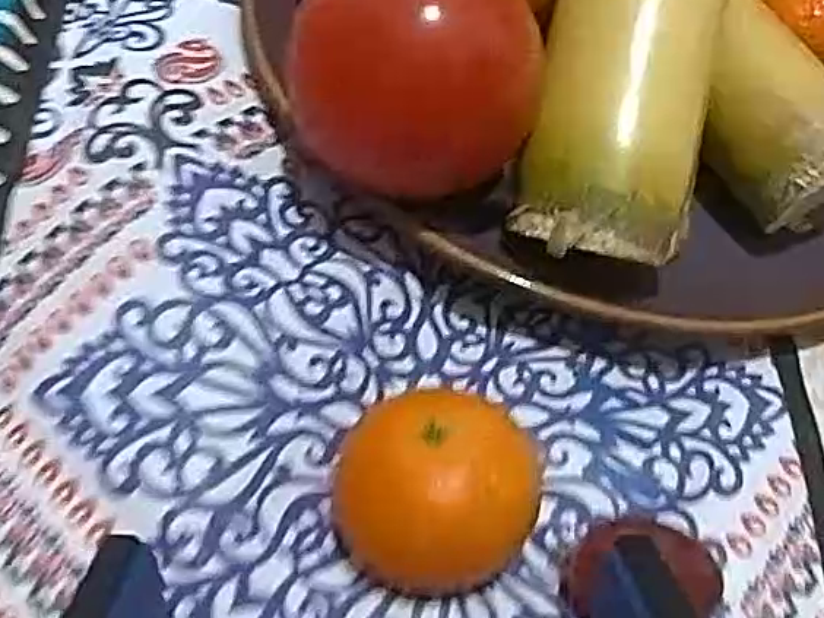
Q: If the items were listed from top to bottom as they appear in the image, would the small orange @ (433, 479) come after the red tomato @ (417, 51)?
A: Yes.
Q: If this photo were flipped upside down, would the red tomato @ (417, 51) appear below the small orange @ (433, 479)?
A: Yes.
